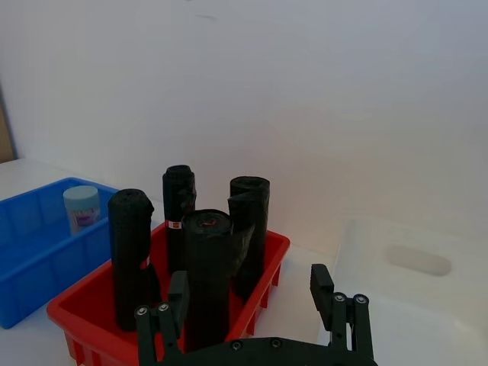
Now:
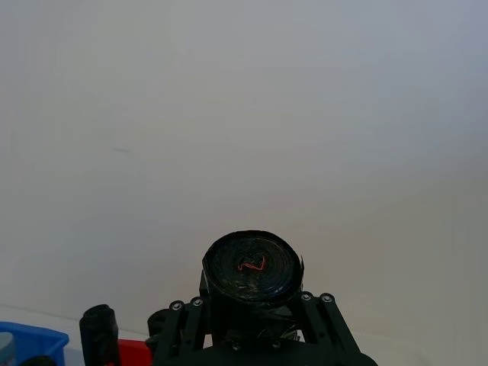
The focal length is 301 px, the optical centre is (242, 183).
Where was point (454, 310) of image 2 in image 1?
out of view
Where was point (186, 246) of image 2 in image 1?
[262, 130]
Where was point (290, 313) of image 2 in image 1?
on the gripper
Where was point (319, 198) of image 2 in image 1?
[429, 84]
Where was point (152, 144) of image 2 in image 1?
[241, 11]
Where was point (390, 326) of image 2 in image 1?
[474, 237]
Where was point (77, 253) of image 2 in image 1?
[150, 130]
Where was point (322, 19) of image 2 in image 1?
out of view
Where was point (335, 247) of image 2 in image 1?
[433, 144]
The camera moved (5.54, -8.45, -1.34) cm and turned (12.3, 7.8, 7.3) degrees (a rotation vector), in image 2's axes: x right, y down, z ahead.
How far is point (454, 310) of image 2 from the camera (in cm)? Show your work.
In image 1: out of view, so can't triangulate
Depth ≈ 40.6 cm
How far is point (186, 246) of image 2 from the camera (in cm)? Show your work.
In image 1: (262, 130)
Lens distortion: small
Without the rotation = (262, 130) rotated by (-12.3, -7.8, -7.3) degrees = (218, 196)
Disparity in y = 196 - 246 = -50 px
Pixels from centre = 196 - 183 = 13 px
Depth = (focal length * move down - pixels from centre * move ahead) / disparity = (301 * (-8.45) - 13 * (-1.34)) / (-50) = (-2543.45 - (-17.42)) / (-50) = -2526.03 / (-50) = 50.5 cm
